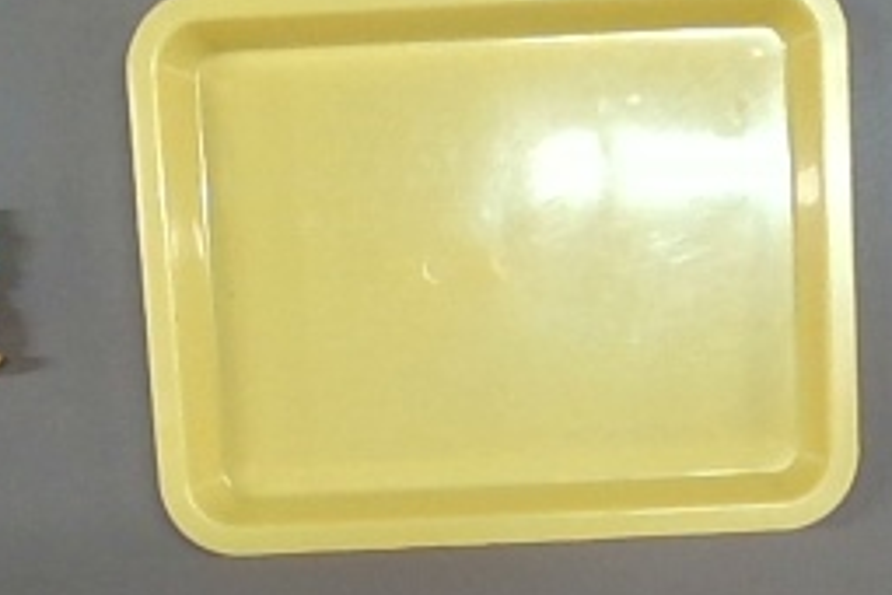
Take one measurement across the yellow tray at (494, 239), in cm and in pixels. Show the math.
True size ≈ 33.0 cm
Opposite edges: (146, 275), (849, 240)
Size in the image = √((849 - 146)² + (275 - 240)²) = 704 px
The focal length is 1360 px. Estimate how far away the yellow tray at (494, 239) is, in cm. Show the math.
Distance from the camera = focal length × true size / size in the image = 1360 × 33.0 / 704 = 63.8 cm
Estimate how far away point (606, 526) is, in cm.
65.0
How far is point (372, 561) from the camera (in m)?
0.675
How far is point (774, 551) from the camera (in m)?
0.670
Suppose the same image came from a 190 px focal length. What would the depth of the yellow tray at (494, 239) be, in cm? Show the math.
Distance from the camera = focal length × true size / size in the image = 190 × 33.0 / 704 = 8.9 cm
